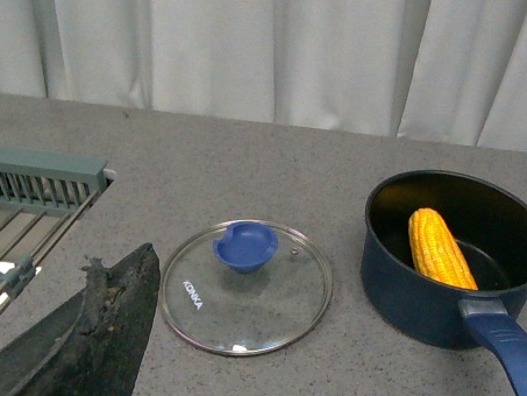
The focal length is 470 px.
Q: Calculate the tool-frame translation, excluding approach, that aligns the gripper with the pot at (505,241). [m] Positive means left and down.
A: [-0.194, 0.229]
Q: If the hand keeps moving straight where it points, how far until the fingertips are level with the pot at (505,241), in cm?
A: 29.9
